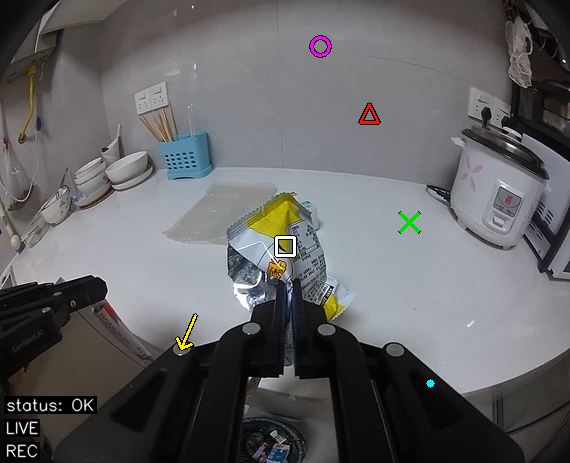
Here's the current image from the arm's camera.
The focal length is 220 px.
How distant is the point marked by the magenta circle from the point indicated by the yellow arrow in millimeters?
around 608 mm
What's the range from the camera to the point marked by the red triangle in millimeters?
around 476 mm
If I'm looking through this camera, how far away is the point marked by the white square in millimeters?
around 123 mm
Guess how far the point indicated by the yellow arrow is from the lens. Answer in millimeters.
around 65 mm
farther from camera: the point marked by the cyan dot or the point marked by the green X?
the point marked by the green X
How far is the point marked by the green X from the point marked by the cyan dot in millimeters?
around 417 mm
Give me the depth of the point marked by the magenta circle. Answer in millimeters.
around 393 mm
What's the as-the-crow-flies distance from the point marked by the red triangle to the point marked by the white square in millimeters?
around 512 mm
